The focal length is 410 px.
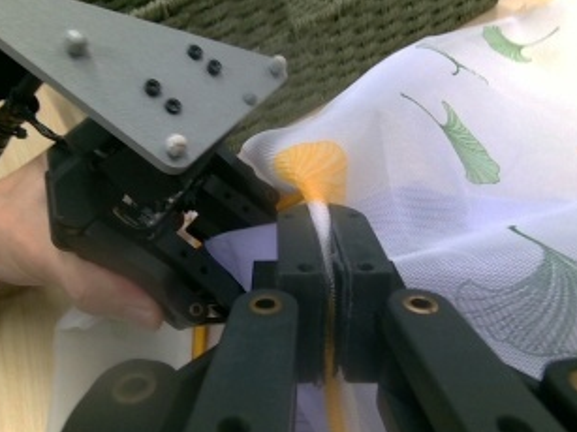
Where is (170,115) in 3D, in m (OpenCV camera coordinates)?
(-0.032, -0.027, 0.109)

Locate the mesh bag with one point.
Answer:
(542,177)

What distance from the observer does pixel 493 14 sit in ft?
1.251

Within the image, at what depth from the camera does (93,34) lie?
4.04 inches

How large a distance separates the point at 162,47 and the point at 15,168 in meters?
0.345

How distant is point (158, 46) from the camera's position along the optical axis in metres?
0.113

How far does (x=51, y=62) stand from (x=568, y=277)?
0.539ft

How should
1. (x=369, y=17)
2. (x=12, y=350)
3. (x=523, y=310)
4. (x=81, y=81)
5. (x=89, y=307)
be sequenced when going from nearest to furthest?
(x=81, y=81) → (x=523, y=310) → (x=89, y=307) → (x=12, y=350) → (x=369, y=17)

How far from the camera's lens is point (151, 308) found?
153 millimetres

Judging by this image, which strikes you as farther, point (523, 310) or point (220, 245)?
point (220, 245)

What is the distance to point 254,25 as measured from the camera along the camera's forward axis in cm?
27.1

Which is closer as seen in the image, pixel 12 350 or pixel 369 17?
pixel 12 350

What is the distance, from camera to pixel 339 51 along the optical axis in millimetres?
319

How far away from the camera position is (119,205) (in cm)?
14.4

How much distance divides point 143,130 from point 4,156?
14.89 inches

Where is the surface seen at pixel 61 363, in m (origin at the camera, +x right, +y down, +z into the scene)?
(-0.131, 0.085, 0.231)

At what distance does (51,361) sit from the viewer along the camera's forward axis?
23.3 cm

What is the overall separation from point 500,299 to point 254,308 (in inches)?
3.81
